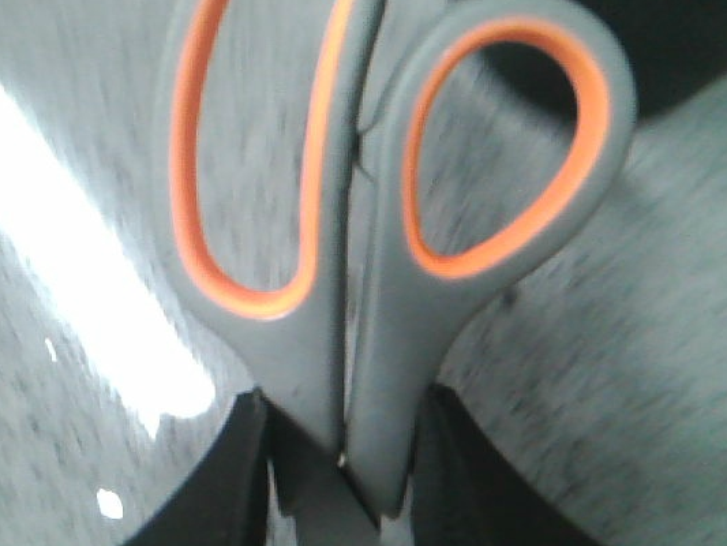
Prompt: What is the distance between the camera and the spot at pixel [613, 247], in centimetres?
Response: 19.1 centimetres.

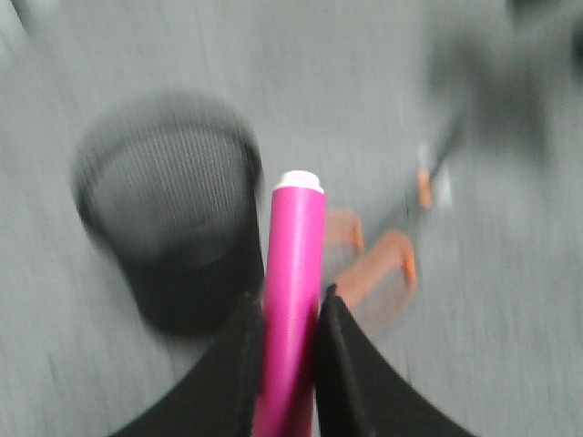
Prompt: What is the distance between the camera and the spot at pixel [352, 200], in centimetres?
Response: 34.0 centimetres.

